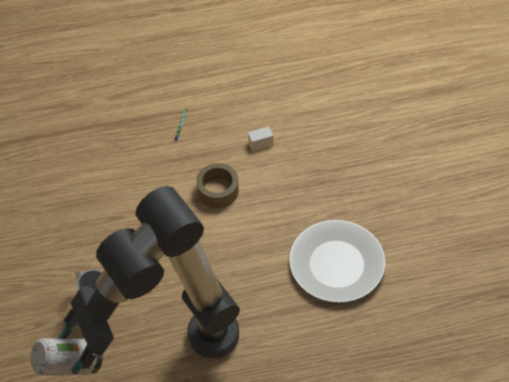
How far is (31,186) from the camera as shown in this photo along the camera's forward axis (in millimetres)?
2617

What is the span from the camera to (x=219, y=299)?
7.181 feet

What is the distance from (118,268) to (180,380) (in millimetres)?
537

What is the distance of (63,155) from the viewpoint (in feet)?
8.765

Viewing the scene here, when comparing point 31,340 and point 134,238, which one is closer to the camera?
point 134,238

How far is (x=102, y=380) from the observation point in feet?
7.585

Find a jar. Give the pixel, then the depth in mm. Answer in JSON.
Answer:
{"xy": [60, 357], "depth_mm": 1986}

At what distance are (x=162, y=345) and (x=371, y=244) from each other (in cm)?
55.2

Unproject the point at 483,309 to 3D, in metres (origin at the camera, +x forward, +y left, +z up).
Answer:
(2.401, -0.530, -0.275)

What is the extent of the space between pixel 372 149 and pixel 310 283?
0.438 metres

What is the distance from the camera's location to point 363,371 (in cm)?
231.7

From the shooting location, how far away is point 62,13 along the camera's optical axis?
116.60 inches

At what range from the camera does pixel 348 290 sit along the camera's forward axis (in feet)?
7.957

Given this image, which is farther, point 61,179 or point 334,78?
point 334,78

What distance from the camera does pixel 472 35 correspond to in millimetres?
2892

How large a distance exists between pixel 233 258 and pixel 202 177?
225 mm

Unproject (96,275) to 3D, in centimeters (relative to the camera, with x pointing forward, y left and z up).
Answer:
(236.5, 36.0, -19.3)

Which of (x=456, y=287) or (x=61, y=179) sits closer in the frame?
(x=456, y=287)
